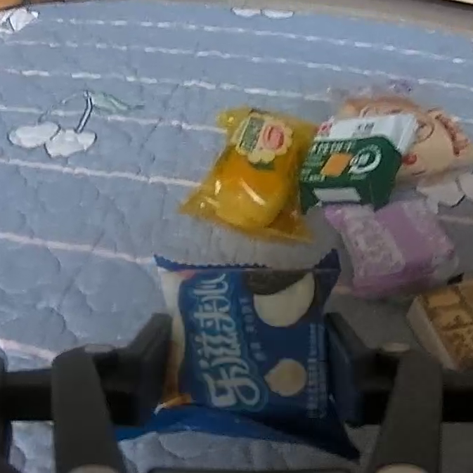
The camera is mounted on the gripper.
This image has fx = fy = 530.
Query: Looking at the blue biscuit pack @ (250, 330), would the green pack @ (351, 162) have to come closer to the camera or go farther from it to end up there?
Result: Closer.
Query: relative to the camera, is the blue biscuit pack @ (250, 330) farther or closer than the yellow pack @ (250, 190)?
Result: Closer.
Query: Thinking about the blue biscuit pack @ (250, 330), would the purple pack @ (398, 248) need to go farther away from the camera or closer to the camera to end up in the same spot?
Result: Closer.
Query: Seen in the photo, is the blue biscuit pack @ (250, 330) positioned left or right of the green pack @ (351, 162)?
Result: Left.
